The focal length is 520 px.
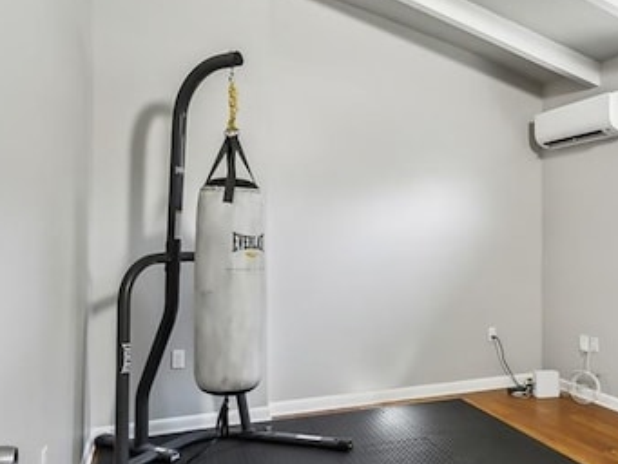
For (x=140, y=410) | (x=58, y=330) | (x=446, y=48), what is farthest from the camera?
(x=446, y=48)

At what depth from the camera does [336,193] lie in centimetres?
372

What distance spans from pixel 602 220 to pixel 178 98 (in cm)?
298

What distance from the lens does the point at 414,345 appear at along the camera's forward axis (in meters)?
3.87

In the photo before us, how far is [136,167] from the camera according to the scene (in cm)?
325

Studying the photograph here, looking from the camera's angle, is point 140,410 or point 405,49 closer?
point 140,410

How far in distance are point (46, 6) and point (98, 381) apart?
2.09 metres

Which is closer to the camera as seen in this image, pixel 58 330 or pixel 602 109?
pixel 58 330

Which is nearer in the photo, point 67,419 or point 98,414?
point 67,419

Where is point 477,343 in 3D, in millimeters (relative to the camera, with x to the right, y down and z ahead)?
(1357, 889, 4035)

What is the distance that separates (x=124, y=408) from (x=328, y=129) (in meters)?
2.22

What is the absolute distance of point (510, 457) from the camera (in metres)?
2.72

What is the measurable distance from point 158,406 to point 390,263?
181 centimetres

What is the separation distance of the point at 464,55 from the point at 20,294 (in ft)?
11.8

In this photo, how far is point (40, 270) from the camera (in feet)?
5.80

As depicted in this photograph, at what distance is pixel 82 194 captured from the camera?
2723mm

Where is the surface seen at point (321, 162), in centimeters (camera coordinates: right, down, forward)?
(11, -49, 369)

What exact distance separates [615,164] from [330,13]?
2.28 m

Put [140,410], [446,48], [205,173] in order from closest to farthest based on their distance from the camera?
[140,410]
[205,173]
[446,48]

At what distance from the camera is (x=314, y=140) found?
145 inches

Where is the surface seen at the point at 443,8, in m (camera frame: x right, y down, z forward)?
(0.88, -1.45, 3.35)

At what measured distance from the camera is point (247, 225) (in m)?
2.74

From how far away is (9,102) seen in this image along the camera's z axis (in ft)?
4.63
